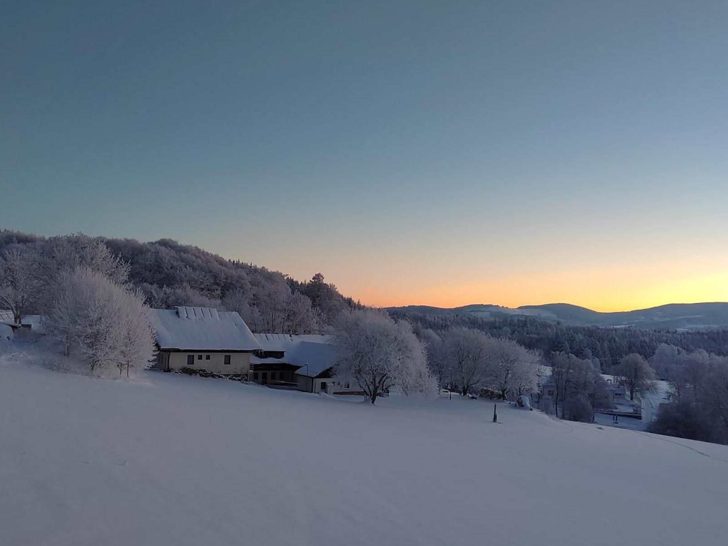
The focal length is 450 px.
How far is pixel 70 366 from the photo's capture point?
962 inches

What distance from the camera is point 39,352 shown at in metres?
25.9

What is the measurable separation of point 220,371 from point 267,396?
43.2 feet

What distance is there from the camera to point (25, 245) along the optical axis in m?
73.8

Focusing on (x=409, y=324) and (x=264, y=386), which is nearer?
(x=264, y=386)

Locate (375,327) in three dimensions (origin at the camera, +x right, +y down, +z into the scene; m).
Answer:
(0.91, 4.68, 38.41)

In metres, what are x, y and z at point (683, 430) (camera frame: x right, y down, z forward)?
(35.59, 17.66, 51.07)

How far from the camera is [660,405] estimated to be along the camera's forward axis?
193ft

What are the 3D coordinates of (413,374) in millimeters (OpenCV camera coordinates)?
(4145, 8646, 38402)

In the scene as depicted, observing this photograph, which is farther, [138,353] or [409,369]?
[409,369]

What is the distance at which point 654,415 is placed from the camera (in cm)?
6110

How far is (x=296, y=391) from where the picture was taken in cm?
3795

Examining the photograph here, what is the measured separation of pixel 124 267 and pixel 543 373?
202ft

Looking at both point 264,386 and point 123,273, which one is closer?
point 264,386

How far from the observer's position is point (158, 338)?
37.7m

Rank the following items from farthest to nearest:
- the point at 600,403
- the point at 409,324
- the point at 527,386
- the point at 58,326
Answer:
the point at 600,403, the point at 527,386, the point at 409,324, the point at 58,326

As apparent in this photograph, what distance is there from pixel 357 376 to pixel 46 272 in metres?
32.5

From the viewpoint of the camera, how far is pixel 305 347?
5069 cm

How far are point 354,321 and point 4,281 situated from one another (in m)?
38.4

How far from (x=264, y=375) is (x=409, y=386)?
17.5 metres

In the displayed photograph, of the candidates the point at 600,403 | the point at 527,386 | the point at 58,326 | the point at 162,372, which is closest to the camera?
the point at 58,326

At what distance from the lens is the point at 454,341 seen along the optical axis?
5969 centimetres

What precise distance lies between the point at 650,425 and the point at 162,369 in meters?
56.2
